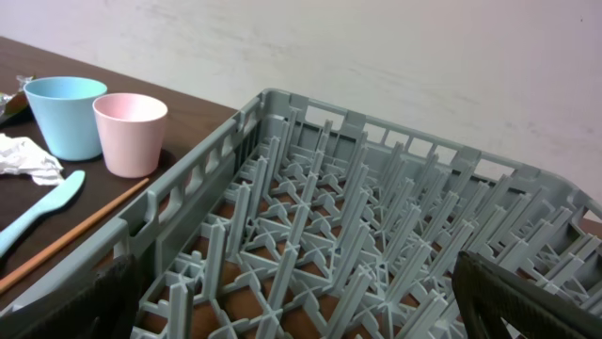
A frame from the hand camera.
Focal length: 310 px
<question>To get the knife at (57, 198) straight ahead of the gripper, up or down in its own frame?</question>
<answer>down</answer>
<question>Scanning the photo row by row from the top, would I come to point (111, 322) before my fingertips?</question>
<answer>no</answer>
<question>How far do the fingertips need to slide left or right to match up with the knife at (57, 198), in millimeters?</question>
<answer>244 mm to the left</answer>
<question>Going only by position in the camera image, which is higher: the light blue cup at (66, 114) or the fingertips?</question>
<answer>the light blue cup at (66, 114)</answer>
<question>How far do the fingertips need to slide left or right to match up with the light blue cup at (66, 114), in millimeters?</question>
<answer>252 mm to the left</answer>
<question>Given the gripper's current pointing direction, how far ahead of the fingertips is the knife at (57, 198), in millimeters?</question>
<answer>about 192 mm</answer>
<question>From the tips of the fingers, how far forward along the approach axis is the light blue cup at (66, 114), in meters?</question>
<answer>about 0.25 m</answer>
